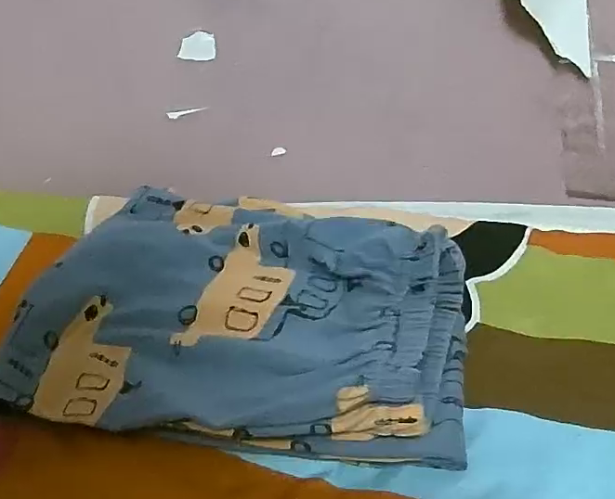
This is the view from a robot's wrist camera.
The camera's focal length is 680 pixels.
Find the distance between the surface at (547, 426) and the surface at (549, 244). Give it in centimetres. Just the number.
15.8
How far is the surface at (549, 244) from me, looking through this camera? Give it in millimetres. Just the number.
421
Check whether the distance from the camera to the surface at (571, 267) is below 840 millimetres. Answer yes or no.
Yes
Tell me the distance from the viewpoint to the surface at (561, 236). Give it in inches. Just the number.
16.9
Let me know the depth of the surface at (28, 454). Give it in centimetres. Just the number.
28.8
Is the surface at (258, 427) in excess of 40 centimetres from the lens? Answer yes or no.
No
